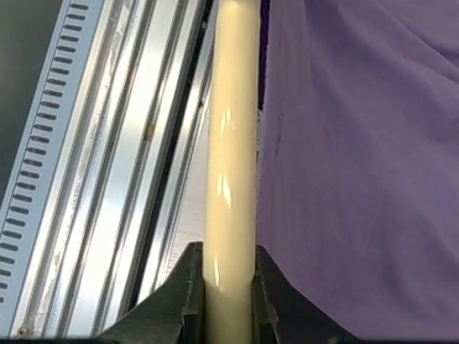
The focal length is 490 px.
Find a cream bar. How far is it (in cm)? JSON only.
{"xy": [236, 114], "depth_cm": 12.2}
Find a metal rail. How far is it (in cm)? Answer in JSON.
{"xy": [119, 137], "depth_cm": 43.1}
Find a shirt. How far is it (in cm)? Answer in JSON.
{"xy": [413, 177], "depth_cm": 31.6}
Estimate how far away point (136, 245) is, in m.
0.417
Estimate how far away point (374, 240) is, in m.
0.304
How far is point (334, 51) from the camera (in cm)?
32.6
